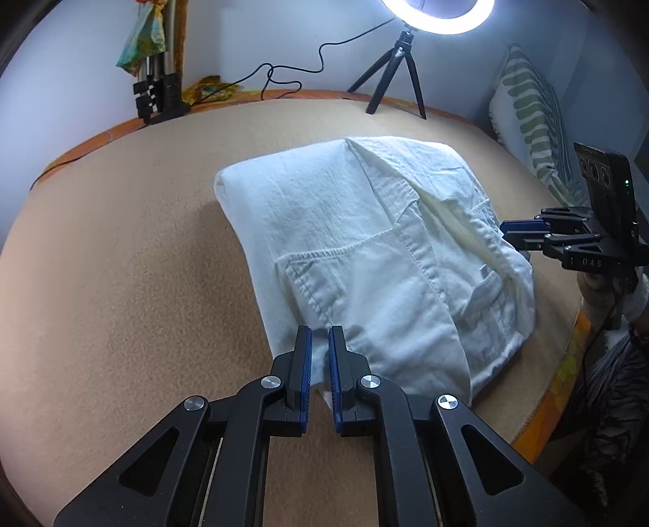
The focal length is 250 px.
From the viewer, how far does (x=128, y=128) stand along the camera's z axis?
267mm

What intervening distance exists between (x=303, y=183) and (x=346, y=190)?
3.0 cm

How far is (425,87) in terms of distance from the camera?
502 mm

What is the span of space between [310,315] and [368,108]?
0.395 metres

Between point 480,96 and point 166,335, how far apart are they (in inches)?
39.13

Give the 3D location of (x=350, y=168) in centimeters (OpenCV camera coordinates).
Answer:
(2.3, -7.7, 18.1)

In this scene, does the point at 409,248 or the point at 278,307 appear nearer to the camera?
the point at 278,307

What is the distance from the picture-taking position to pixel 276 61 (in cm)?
33.9

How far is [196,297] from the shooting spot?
0.142m

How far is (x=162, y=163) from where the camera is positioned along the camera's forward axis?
21.2 centimetres

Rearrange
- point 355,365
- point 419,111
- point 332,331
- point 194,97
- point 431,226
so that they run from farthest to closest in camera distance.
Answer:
1. point 419,111
2. point 194,97
3. point 431,226
4. point 332,331
5. point 355,365

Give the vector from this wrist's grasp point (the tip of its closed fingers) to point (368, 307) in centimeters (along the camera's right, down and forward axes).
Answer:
(2.6, -1.4, 0.1)

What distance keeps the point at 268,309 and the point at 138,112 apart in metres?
0.381

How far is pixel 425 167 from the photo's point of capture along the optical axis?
19.0 cm

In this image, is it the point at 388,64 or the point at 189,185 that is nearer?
the point at 189,185

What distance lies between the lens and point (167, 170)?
0.206 meters

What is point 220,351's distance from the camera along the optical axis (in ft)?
0.417

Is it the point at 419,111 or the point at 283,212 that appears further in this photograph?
the point at 419,111

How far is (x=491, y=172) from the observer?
35.9 cm

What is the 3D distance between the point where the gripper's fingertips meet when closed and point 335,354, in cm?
3.1

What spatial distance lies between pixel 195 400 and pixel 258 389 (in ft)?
0.075

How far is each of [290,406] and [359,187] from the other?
0.486 ft

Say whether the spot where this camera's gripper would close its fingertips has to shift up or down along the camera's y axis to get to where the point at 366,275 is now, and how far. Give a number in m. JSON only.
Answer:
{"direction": "up", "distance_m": 0.031}

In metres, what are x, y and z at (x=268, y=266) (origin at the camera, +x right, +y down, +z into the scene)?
(-0.028, -0.001, 0.133)

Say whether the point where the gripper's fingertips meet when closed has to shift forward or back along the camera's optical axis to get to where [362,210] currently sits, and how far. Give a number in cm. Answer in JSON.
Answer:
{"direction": "forward", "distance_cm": 3.1}

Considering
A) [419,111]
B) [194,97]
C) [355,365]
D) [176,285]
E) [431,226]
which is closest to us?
[355,365]

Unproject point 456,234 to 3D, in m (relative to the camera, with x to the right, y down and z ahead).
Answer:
(0.108, -0.028, 0.176)
